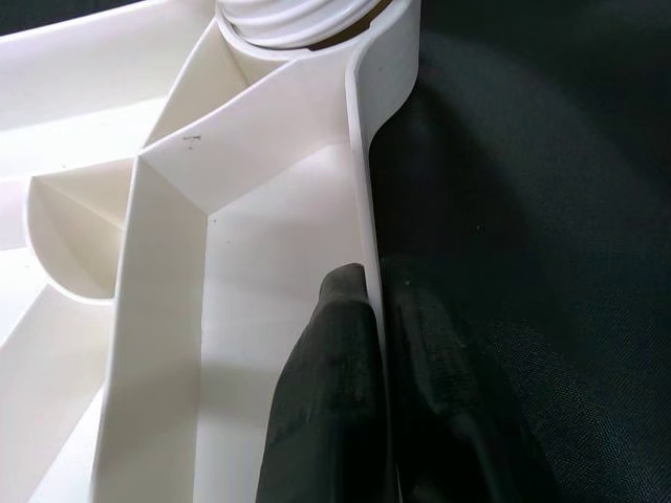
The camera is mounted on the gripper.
**Guess how far point <556, 145> is from the lens. (Unit: inches)**
5.4

**Is point <328, 325> less than 1.1 in out from the lens? Answer yes or no.**
no

**Need depth of point <238, 249> from the camera. (Unit: inches)**
5.9

**So how far away from us is point <514, 244> in this picture? (Unit: inches)**
5.0

**I'm checking: point <583, 250> further than 4 in from the camera? Answer yes or no.**
yes

**Can you tell me whether point <402, 344> or point <625, 247> is closer to the camera?**
point <402, 344>

**Can you estimate how far point <328, 325> is from point <625, 247>? (Unit: inches)**
3.9

